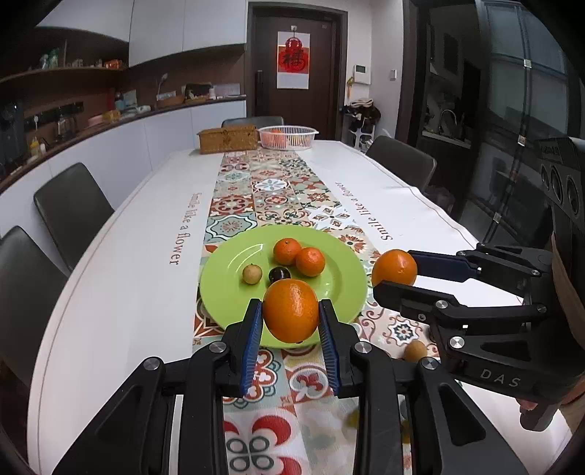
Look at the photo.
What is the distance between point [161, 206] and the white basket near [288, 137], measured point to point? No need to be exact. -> 0.59 m.
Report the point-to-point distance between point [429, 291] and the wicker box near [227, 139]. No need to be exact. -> 0.95 m.
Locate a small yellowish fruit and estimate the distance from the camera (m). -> [252, 274], 0.28 m
